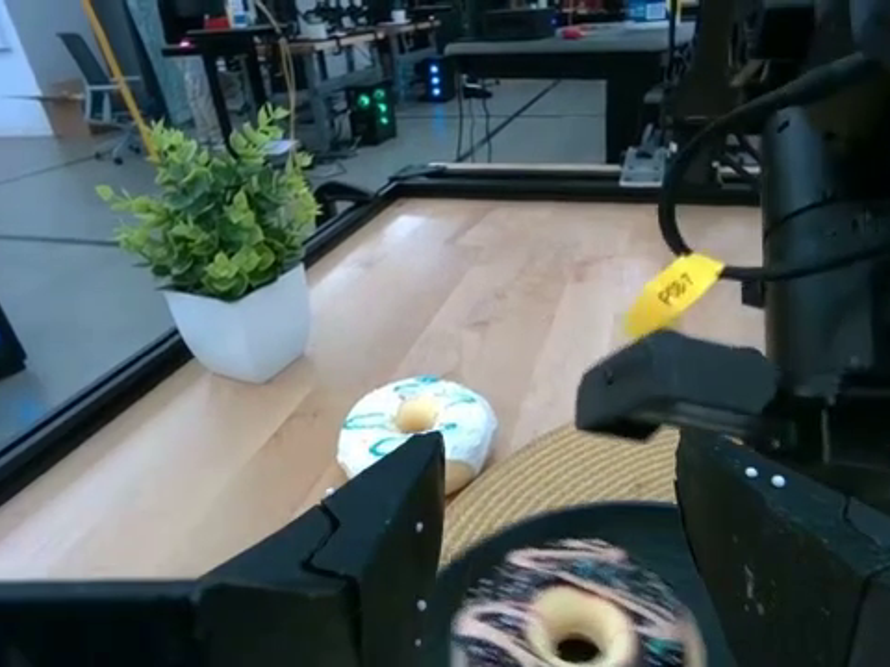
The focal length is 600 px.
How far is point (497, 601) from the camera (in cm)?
22.4
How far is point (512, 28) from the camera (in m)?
1.139
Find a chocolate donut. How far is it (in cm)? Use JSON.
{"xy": [572, 608], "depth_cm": 21.8}
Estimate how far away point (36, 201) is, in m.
3.683
